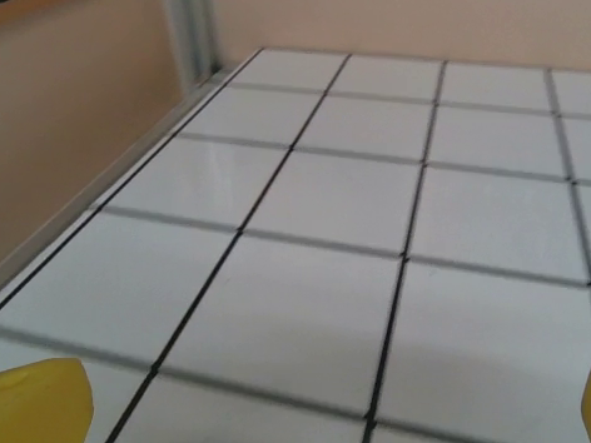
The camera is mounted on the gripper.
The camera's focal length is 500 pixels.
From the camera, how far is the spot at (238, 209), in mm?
322 millimeters
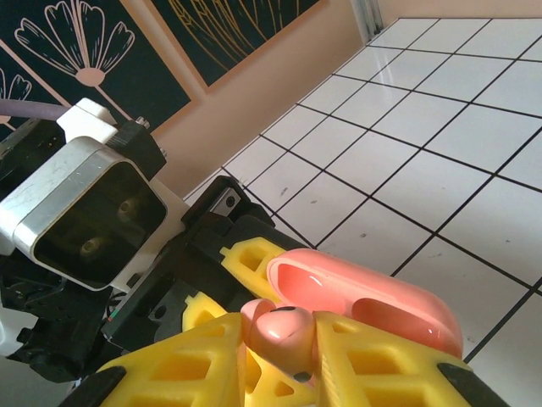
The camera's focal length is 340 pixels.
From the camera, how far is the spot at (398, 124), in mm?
503 millimeters
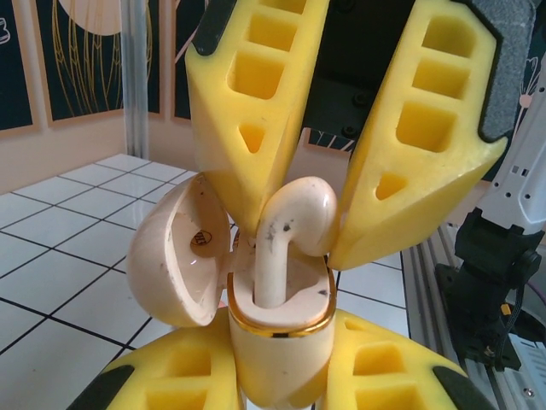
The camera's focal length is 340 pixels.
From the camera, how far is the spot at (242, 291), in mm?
66 millimeters
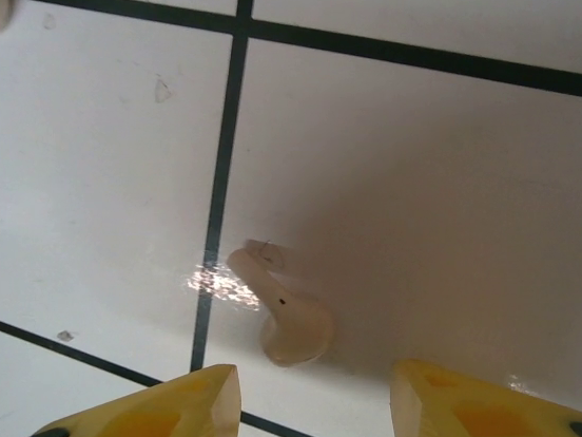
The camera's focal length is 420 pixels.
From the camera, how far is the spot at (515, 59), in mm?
79 millimeters
